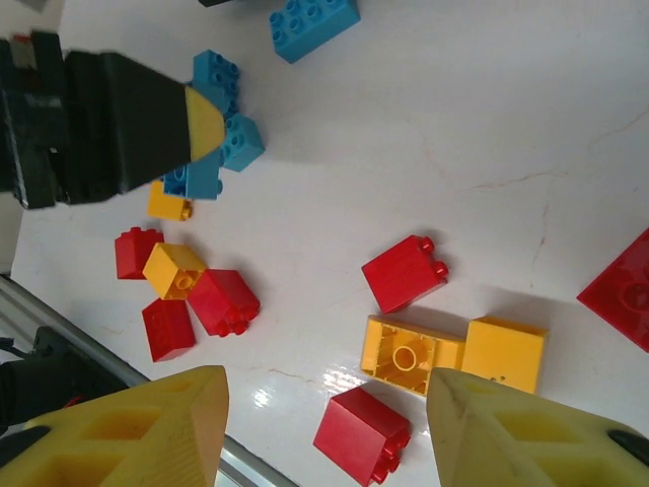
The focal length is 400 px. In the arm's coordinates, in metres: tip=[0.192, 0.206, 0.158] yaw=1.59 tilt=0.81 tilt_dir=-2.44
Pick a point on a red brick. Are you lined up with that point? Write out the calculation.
Red brick: pixel (624, 294)
Spot straight below the gripper: (460, 342)
Offset right in the image ≈ 0.065 m
Offset up in the image ≈ 0.023 m
Image right, in the arm's axes = (cos(yaw), sin(yaw)) = (cos(1.59), sin(1.59)) = (-0.019, 1.000)
Image up, in the arm's axes = (-sin(yaw), cos(yaw)) = (-1.000, -0.019)
Move = offset right * image right + offset up * image up = 0.065 * (-0.019, 1.000) + 0.023 * (-1.000, -0.019) = (-0.024, 0.065) m
Goal = tip + move = (0.192, 0.206) + (-0.024, 0.065) = (0.168, 0.271) m
Length of the move = sqrt((-0.024)^2 + 0.065^2) = 0.069 m
Lined up (within 0.02 m)? 0.069 >= 0.02, so no
